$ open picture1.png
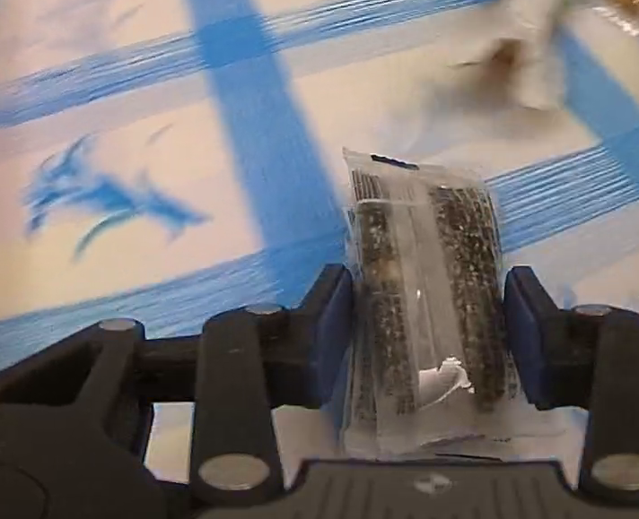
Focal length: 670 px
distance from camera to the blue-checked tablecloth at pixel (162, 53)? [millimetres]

247 millimetres

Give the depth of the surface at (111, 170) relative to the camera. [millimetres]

216 millimetres

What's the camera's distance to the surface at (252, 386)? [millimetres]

86 millimetres

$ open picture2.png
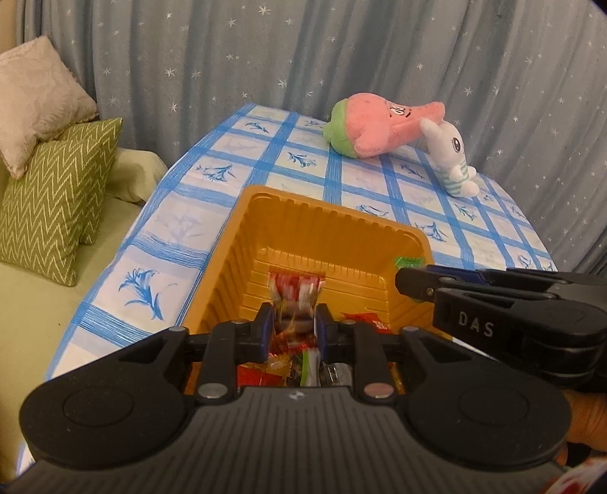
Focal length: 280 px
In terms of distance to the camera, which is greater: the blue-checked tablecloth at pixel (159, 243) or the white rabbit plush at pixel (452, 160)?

the white rabbit plush

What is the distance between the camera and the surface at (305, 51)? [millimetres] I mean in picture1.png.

244 millimetres

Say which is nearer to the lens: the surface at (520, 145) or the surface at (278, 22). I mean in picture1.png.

the surface at (520, 145)

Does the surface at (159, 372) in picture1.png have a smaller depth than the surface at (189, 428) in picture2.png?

no

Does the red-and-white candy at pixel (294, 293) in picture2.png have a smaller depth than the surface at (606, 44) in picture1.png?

yes

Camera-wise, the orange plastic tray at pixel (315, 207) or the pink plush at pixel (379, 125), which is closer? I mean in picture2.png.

the orange plastic tray

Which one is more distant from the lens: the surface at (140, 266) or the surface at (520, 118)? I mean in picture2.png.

the surface at (520, 118)

